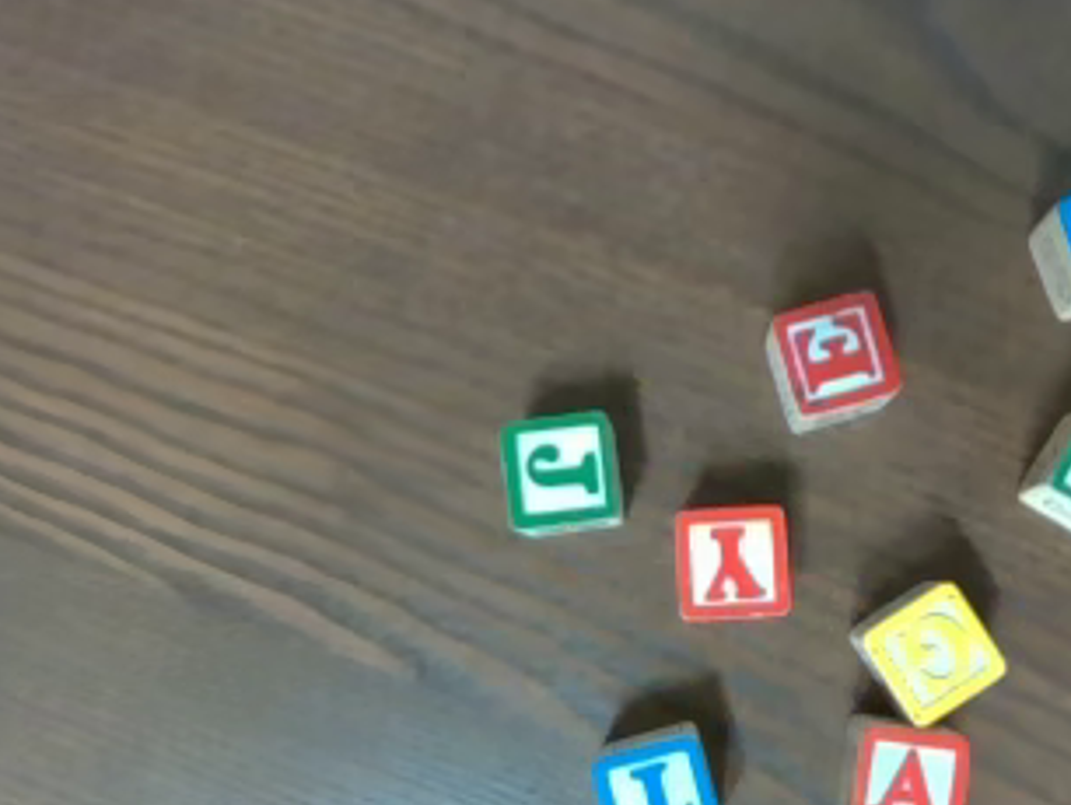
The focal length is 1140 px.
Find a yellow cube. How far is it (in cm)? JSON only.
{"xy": [925, 649], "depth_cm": 31.2}
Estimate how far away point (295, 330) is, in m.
0.34
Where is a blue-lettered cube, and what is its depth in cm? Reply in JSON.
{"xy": [656, 775], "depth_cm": 30.9}
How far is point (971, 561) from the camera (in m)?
0.34
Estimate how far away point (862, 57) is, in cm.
35.0
